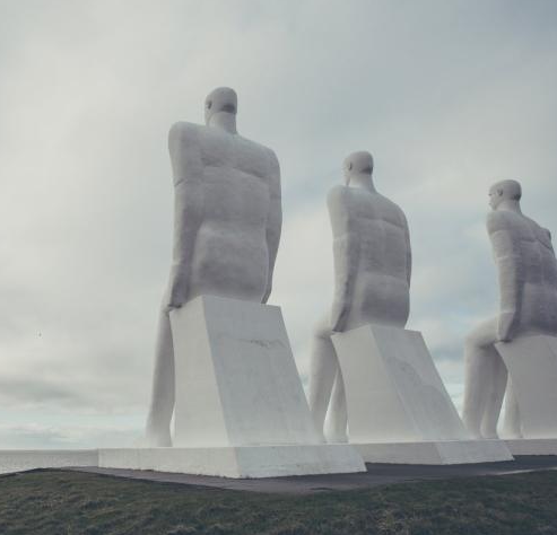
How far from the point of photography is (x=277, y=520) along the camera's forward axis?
15.0 feet

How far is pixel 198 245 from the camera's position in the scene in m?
8.68

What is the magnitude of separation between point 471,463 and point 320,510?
5.37m

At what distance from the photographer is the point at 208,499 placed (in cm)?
517

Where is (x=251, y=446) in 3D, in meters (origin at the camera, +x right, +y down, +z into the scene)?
(-0.28, 1.85, 6.82)

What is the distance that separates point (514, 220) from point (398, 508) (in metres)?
9.46

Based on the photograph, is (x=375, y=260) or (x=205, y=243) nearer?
(x=205, y=243)

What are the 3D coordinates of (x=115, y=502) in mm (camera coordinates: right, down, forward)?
(-1387, 2008, 5665)

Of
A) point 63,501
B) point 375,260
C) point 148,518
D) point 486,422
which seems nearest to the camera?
point 148,518

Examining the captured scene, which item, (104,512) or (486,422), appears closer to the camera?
(104,512)

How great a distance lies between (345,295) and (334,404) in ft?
8.63

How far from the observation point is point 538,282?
12.9 metres

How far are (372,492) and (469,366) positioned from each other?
8.81 meters

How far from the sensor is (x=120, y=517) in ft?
16.9

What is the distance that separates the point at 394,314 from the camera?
36.8ft

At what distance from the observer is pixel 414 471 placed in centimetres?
781

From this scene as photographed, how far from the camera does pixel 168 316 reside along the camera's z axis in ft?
29.9

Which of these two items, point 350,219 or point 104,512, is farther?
point 350,219

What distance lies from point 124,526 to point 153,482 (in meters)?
1.59

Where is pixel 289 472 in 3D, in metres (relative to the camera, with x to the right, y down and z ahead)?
(0.12, 2.12, 6.82)

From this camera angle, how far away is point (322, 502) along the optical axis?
16.1ft

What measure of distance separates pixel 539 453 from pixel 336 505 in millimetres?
8457

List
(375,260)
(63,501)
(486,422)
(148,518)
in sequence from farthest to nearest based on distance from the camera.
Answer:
(486,422), (375,260), (63,501), (148,518)
